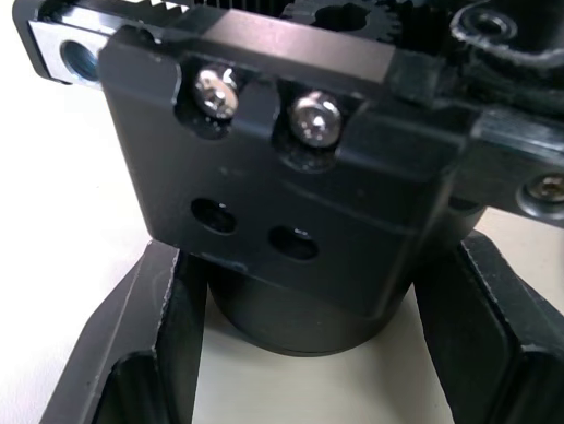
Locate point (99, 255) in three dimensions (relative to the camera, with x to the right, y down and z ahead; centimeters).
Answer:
(-4.4, 1.0, 10.3)

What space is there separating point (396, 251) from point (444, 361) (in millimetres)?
34

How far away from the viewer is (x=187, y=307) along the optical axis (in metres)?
0.069

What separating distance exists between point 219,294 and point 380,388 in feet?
0.124

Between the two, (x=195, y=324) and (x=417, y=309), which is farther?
(x=417, y=309)

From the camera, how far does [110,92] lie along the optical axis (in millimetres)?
49

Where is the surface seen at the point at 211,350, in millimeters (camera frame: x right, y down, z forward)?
(-15, 29, 90)

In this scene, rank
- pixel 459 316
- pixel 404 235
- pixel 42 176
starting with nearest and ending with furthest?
pixel 404 235 < pixel 459 316 < pixel 42 176

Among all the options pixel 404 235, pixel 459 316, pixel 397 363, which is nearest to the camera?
pixel 404 235

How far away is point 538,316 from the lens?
0.062 meters

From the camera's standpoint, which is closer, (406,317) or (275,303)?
(275,303)

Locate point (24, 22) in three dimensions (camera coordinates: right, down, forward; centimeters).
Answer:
(-3.7, -2.7, 5.9)

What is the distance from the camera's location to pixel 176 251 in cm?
7.2

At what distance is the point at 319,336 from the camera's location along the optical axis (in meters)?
0.078

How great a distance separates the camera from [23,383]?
3.33 inches

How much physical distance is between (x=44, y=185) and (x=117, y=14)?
0.075 meters

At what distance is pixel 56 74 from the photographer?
0.063m

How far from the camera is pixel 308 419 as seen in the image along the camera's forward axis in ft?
0.274

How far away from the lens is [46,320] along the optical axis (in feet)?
0.303

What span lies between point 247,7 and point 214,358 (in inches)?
2.65

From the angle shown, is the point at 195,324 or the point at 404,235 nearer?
the point at 404,235

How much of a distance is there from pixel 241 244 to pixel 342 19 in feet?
0.114
